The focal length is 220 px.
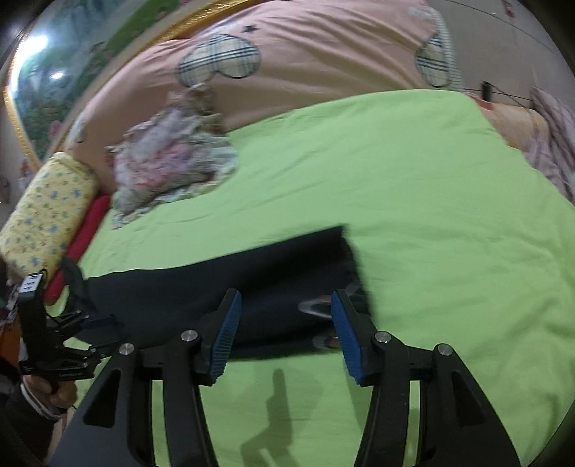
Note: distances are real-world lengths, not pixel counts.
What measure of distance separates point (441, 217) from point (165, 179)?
54.8 cm

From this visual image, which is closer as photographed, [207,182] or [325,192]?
[325,192]

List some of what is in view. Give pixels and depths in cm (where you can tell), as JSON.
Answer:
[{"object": "yellow pillow", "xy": [47, 212]}, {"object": "crumpled floral garment", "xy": [169, 162], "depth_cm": 45.3}, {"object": "pink quilt", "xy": [323, 54], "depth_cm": 38.3}, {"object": "pale drawstring", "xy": [313, 305], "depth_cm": 18.6}, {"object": "green sheet", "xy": [413, 187], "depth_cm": 25.1}]

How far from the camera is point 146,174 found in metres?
0.468

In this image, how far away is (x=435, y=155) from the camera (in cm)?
27.1

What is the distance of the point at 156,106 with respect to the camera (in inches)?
17.12

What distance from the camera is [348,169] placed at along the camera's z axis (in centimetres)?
32.2

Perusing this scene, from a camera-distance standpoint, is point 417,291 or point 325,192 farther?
point 325,192

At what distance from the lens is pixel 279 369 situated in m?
0.167

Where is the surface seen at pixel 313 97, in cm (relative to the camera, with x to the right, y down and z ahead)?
(6.4, -33.7, 45.1)

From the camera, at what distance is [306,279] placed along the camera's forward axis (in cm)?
20.9

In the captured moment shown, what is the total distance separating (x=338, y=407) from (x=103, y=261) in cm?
61.2

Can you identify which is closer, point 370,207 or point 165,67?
point 370,207

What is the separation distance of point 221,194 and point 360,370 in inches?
16.21

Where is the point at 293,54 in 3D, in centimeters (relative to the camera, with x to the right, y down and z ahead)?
(1.7, -43.4, 38.9)

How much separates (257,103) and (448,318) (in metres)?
0.555

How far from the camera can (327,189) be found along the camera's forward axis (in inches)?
12.15

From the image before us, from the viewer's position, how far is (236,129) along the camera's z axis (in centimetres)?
50.8
